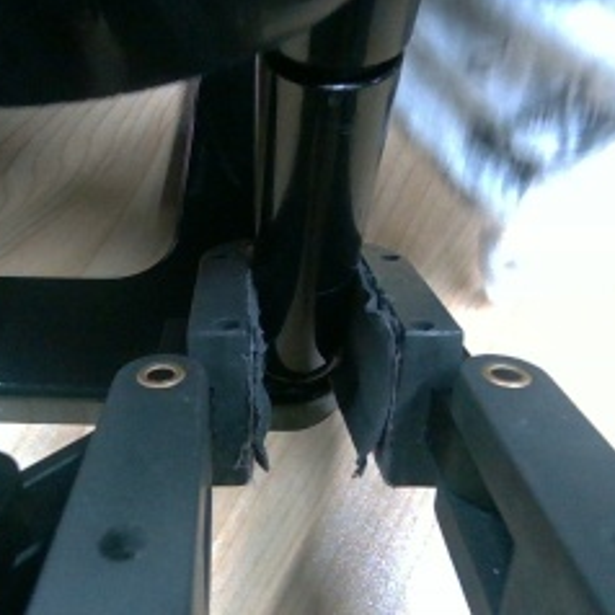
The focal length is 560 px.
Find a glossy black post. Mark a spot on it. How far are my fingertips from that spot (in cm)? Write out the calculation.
Where the fingertips would meet: at (312, 337), depth ≈ 11.2 cm
Glossy black post: at (326, 78), depth ≈ 6.1 cm
Forward = object depth - fingertip depth = 6.1 - 11.2 = -5.1 cm
Right of the fingertips ≈ -0.3 cm
Down from the fingertips ≈ -3.1 cm
Straight-line distance = sqrt(forward^2 + right^2 + down^2) = sqrt((-5.1)^2 + (-0.3)^2 + (-3.1)^2) = 6.0 cm
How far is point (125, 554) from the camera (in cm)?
4.9
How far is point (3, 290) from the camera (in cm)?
11.0
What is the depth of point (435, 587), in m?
0.101
